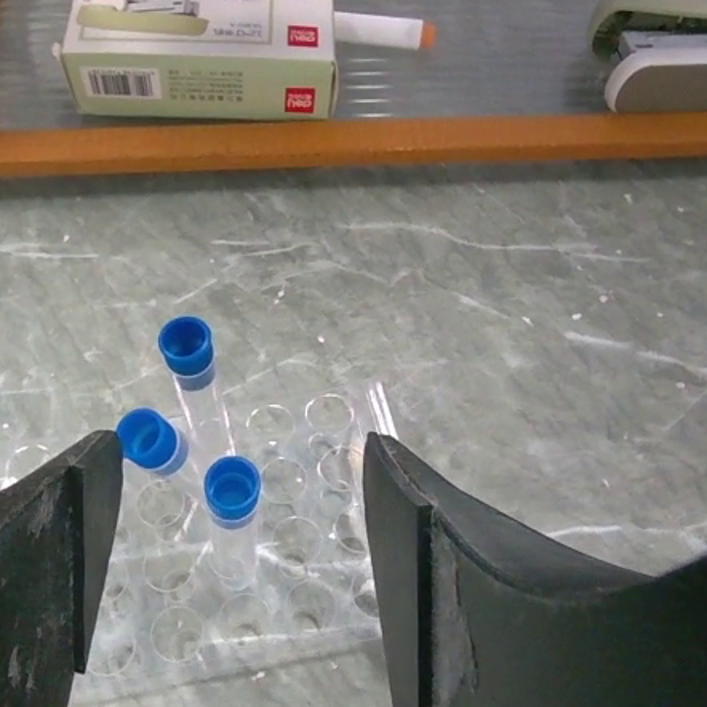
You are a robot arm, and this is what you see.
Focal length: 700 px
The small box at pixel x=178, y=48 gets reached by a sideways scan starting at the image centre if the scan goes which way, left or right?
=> left
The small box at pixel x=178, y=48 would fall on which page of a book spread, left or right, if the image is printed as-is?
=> left
